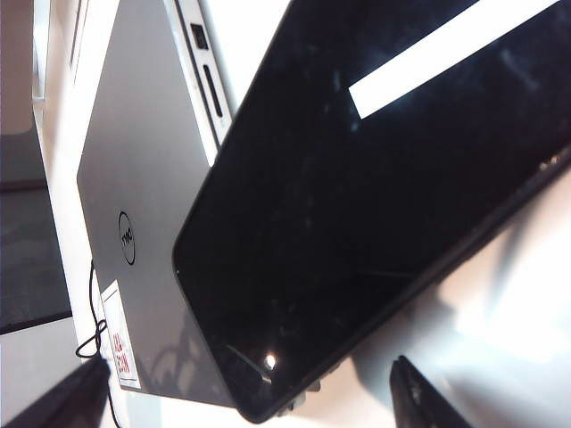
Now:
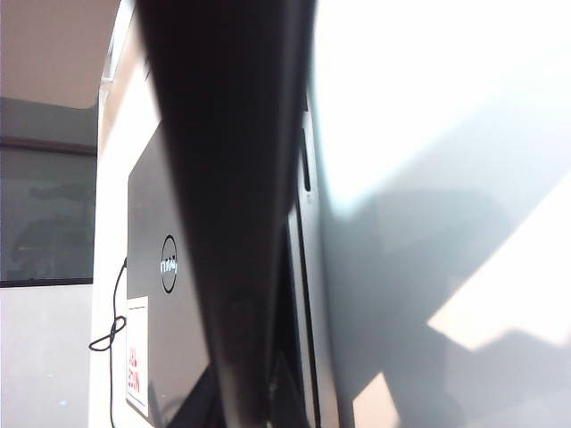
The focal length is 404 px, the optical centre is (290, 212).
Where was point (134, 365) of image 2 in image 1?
[120, 350]
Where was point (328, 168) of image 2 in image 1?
hidden
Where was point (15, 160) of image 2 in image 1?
out of view
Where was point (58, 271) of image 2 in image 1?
[36, 313]
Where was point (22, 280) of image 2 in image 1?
[1, 330]
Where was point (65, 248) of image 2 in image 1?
[38, 289]
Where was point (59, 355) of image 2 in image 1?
hidden
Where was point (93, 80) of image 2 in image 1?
[25, 103]
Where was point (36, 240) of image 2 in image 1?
[6, 287]
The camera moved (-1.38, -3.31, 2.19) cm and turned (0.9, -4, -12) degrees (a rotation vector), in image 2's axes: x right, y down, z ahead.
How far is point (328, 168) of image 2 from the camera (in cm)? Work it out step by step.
Match in image 1: hidden, so can't triangulate
Depth by eye ≈ 15.3 cm
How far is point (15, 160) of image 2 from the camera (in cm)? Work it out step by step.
Match in image 1: out of view, so can't triangulate
Depth by eye ≈ 303.0 cm
